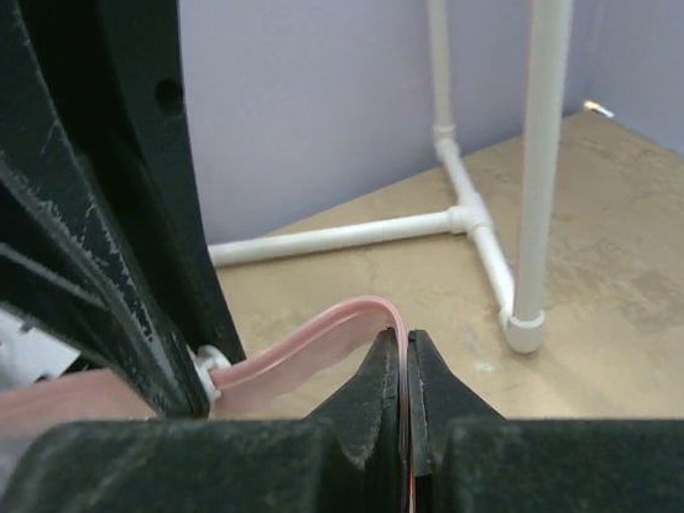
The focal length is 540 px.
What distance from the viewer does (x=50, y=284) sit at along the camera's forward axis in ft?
0.505

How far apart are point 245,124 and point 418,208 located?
0.238 m

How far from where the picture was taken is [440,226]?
0.639 m

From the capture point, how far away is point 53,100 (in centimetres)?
13.6

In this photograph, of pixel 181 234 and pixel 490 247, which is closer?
pixel 181 234

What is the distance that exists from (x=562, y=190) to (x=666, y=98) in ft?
0.764

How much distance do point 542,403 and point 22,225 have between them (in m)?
0.432

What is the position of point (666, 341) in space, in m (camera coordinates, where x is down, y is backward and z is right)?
(0.084, -0.486, 0.315)

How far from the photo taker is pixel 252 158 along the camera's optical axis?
26.82 inches

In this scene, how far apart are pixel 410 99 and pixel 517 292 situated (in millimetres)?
372

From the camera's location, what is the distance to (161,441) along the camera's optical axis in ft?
0.118

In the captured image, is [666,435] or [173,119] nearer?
[666,435]

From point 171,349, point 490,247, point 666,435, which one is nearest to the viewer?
point 666,435

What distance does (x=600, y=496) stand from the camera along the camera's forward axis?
30 mm

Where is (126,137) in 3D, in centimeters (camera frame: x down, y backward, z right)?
(-2.9, -13.6, -5.1)

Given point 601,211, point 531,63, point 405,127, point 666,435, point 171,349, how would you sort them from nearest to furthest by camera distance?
1. point 666,435
2. point 171,349
3. point 531,63
4. point 601,211
5. point 405,127

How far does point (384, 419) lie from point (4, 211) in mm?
119

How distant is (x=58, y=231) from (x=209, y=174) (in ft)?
1.833

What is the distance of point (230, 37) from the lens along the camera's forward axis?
23.31 inches

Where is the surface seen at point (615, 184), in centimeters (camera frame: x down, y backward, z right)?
(-9.7, -68.2, 36.8)

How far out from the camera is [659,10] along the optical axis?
0.686m

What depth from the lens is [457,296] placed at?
577mm
